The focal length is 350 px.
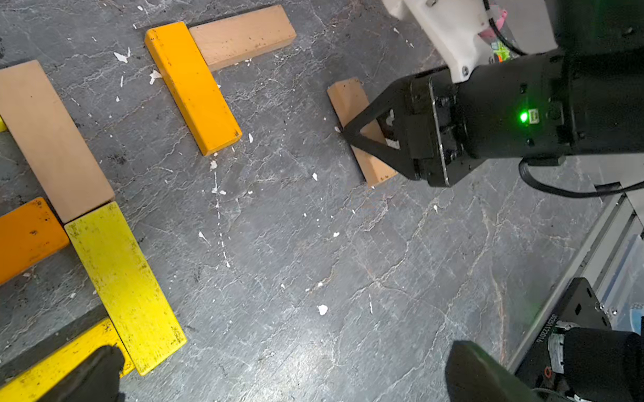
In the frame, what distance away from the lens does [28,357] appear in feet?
0.57

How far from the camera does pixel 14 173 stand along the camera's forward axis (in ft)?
0.59

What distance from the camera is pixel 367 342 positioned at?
0.29 metres

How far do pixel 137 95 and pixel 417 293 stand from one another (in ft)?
0.89

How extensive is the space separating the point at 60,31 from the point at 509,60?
27.7 centimetres

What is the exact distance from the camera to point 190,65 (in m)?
0.23

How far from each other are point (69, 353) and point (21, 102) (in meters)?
0.13

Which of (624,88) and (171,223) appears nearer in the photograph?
(624,88)

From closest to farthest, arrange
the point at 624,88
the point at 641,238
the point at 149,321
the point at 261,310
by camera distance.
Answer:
the point at 624,88, the point at 149,321, the point at 261,310, the point at 641,238

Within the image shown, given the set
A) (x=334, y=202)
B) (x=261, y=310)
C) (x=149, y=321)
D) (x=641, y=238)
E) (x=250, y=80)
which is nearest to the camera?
(x=149, y=321)

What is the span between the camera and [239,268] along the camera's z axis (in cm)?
24.1

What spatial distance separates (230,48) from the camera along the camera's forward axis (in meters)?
0.25

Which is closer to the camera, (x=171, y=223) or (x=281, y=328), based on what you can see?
(x=171, y=223)

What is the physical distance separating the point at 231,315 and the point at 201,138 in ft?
0.37

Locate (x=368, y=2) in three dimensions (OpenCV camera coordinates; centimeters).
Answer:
(4.8, -20.0, 37.0)

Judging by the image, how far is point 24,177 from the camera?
0.603ft

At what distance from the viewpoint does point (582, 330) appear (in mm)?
380

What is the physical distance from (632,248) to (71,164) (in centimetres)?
68.3

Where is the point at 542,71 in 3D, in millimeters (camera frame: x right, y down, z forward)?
(112, -63, 190)

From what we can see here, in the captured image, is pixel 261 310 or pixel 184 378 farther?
pixel 261 310

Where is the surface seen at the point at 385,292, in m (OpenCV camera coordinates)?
(0.050, 0.070, 0.305)

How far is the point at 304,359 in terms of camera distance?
256 mm

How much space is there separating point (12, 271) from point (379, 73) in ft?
1.06
